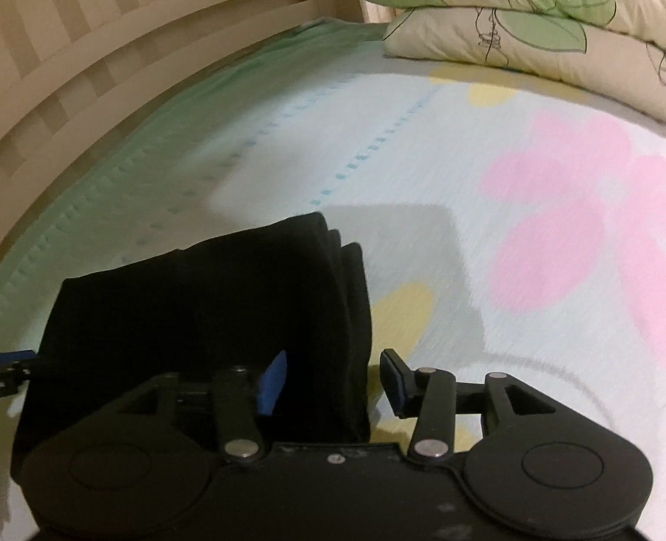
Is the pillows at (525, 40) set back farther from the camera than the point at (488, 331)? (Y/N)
Y
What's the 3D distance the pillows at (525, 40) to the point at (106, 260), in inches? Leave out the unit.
22.5
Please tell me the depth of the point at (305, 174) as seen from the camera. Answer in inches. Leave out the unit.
10.6
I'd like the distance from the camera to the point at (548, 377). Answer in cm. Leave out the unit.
12.2
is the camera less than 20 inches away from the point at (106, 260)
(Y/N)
Y
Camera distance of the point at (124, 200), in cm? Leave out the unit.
34.8
